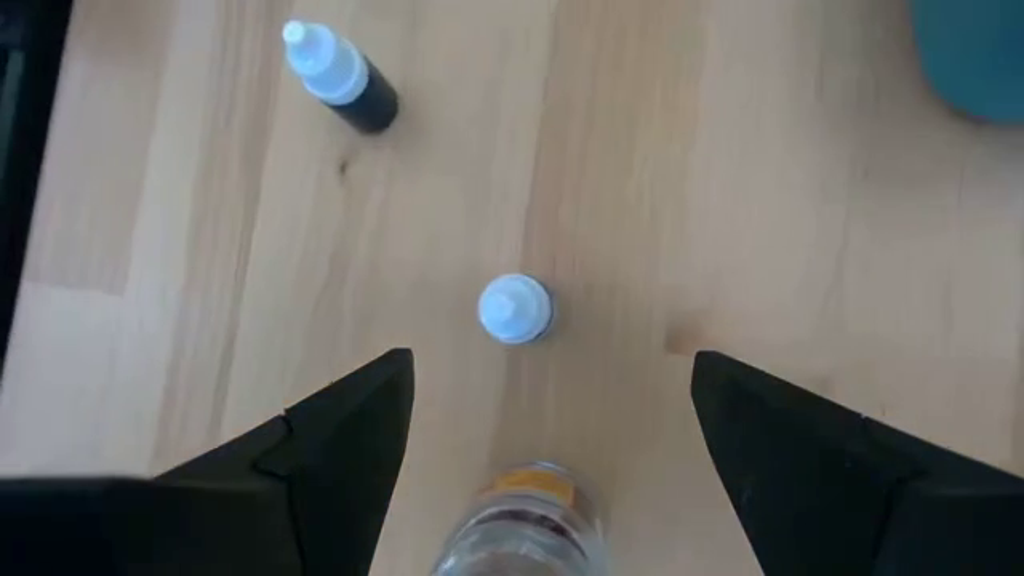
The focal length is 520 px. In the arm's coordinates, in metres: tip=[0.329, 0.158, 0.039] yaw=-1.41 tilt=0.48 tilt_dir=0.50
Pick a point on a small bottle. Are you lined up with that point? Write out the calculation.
Small bottle: pixel (512, 309)
Going straight down, the gripper lands at: (572, 361)
Error right in the picture ~ -0.012 m
Error up in the picture ~ 0.014 m
Picture right, in the arm's axes = (cos(yaw), sin(yaw)) = (cos(-1.41), sin(-1.41)) = (0.160, -0.987)
Picture up, in the arm's axes = (-sin(yaw), cos(yaw)) = (0.987, 0.160)
Move = error right * picture right + error up * picture up = -0.012 * (0.160, -0.987) + 0.014 * (0.987, 0.160) = (0.012, 0.014) m
New position = tip + move = (0.329, 0.158) + (0.012, 0.014) = (0.341, 0.172) m
Length of the move = sqrt(0.012**2 + 0.014**2) = 0.018 m
Lined up (within 0.02 m)? 0.018 < 0.02, so yes
